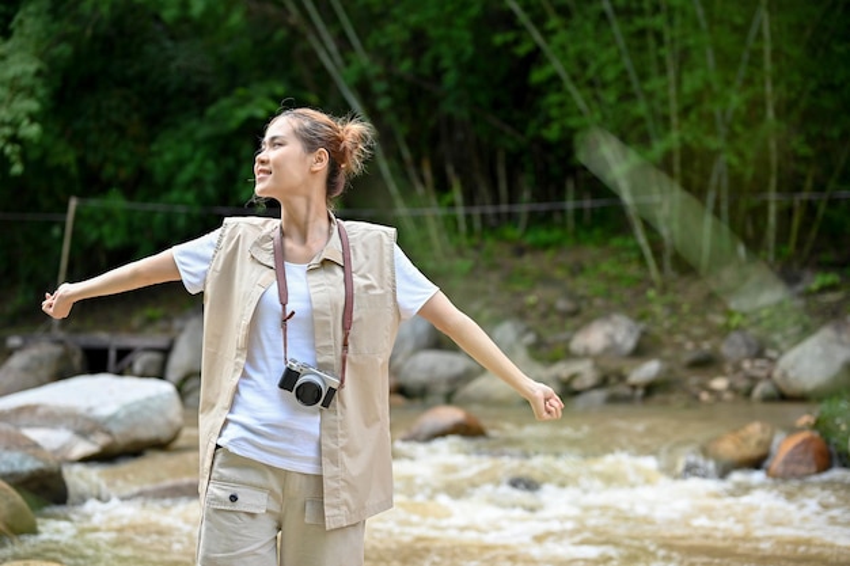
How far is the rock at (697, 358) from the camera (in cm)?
866.4
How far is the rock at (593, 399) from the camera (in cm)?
832.4
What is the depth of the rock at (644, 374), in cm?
846.1
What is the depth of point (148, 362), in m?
9.79
